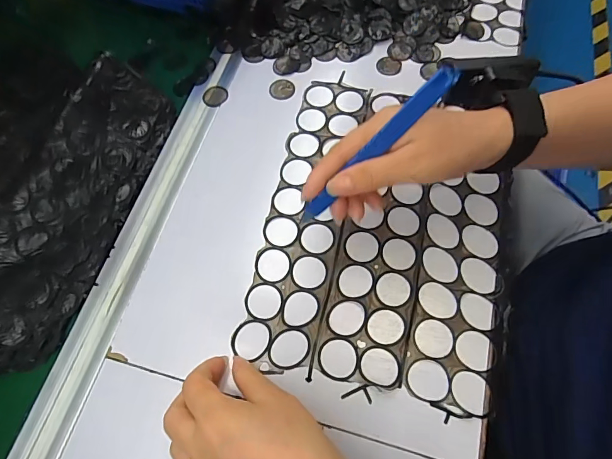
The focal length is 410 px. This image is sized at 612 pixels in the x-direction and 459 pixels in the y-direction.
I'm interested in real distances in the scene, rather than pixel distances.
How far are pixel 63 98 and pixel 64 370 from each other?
0.29 m

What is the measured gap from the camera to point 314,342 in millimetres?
333

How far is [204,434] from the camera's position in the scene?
0.825ft

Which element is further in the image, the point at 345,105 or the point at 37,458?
the point at 345,105

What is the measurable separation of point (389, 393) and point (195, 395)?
146 millimetres

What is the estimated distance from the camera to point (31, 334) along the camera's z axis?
34.4cm

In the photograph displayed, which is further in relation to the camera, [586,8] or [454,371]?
[586,8]

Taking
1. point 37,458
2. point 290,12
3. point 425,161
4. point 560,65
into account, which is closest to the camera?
point 425,161

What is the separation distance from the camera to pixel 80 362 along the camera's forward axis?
33.4cm

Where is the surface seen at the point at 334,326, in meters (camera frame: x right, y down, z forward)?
(0.024, 0.080, 0.338)

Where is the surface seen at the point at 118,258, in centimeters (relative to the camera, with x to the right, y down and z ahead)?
(-17.1, 2.7, 36.9)

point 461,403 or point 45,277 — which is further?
point 45,277

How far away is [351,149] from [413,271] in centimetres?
12.9

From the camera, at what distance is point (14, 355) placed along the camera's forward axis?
33.7cm

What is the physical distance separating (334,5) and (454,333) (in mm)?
386

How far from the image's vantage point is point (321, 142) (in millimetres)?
414

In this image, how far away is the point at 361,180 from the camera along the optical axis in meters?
0.28

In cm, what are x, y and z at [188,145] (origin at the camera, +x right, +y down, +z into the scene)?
(-12.3, -8.8, 42.5)

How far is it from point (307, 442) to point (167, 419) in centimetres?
10.3

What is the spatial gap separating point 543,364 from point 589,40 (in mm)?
1551

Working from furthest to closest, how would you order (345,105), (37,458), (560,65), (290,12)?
1. (560,65)
2. (290,12)
3. (345,105)
4. (37,458)

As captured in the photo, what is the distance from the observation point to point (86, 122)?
1.298 ft

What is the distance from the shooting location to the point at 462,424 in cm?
30.4
